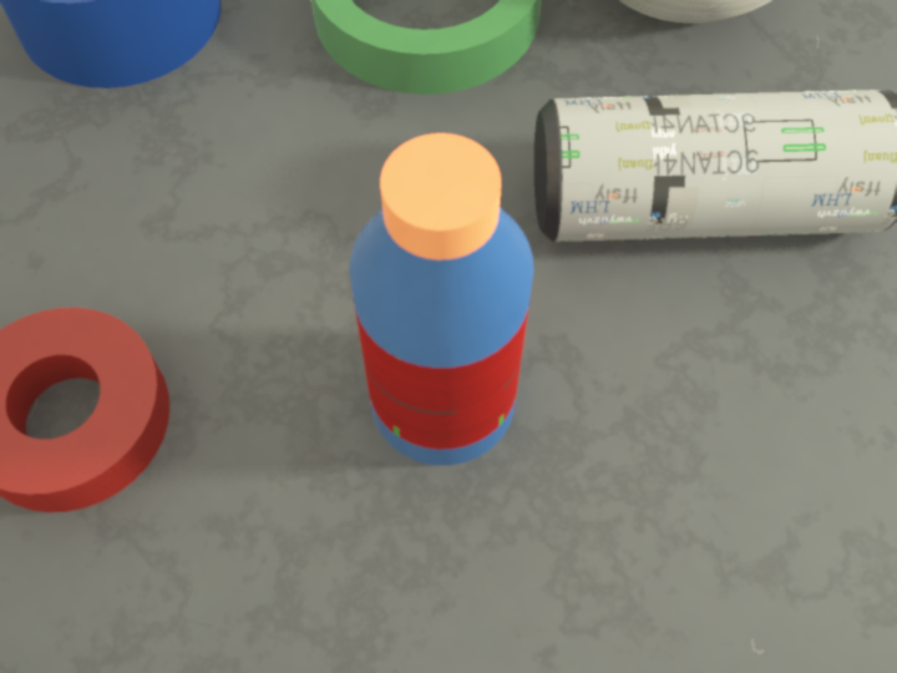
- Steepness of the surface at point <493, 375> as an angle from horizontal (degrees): 90
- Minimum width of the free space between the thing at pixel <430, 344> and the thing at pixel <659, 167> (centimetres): 4.3
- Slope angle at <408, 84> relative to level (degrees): 90
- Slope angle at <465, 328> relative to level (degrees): 63
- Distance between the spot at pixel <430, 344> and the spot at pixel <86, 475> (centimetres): 13.4
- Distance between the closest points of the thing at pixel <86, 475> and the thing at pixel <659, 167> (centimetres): 14.9
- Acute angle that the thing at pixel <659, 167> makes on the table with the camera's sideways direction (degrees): 2
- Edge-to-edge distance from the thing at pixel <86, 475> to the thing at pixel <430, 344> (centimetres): 7.2
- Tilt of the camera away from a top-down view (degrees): 28
